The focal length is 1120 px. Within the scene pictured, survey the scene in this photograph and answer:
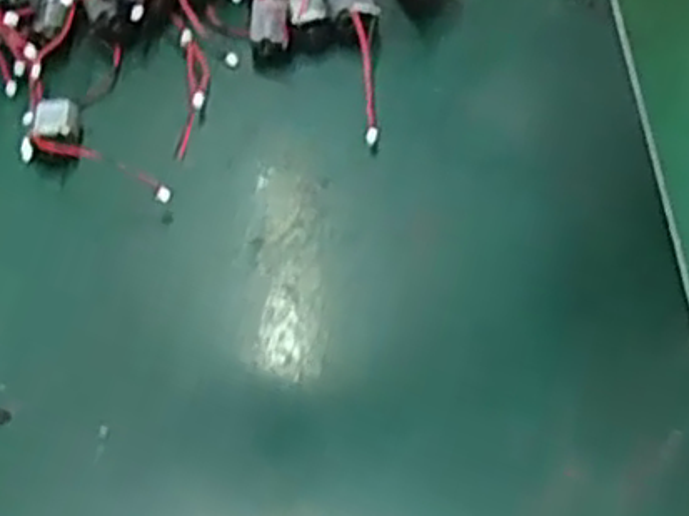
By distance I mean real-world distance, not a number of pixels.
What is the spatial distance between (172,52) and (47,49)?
55mm

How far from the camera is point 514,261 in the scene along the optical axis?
0.443 meters

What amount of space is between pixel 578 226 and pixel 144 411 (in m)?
0.185

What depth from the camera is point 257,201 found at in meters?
0.439

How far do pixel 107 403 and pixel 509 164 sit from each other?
19.2cm

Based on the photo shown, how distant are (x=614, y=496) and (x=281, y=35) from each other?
0.231m

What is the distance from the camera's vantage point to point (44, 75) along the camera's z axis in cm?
49.3

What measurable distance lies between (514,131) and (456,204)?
48 millimetres

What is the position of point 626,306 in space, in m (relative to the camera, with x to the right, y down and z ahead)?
(0.104, 0.018, 0.421)

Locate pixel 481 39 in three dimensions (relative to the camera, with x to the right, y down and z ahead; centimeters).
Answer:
(6.1, -9.7, 49.9)

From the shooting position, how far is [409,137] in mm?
463

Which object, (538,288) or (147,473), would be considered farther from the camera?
(538,288)

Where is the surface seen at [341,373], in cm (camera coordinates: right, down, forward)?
(-0.1, 4.0, 39.7)

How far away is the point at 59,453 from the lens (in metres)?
0.383

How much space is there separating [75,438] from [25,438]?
0.058ft

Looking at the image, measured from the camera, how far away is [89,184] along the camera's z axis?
0.450m

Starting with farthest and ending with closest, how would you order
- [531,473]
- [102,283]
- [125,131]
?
[125,131] > [102,283] > [531,473]

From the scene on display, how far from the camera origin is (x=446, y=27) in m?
0.498

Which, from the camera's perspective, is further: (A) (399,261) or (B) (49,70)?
(B) (49,70)

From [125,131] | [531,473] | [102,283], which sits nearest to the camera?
[531,473]

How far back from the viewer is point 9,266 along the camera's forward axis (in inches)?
16.68

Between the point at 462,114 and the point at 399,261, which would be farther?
the point at 462,114

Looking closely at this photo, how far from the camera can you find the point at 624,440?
0.385 metres
